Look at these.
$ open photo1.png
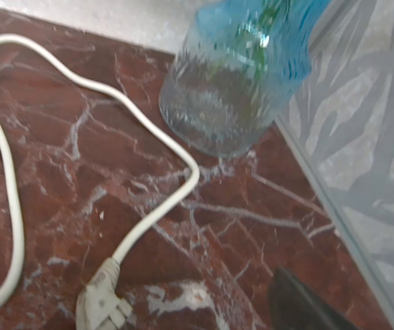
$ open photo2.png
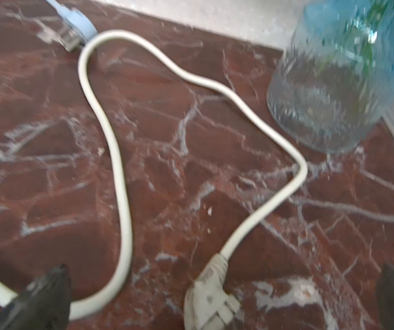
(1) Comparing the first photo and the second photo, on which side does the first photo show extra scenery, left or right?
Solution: Right
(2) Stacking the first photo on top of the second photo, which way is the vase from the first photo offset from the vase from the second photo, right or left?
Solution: Left
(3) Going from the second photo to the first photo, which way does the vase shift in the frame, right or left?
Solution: Left
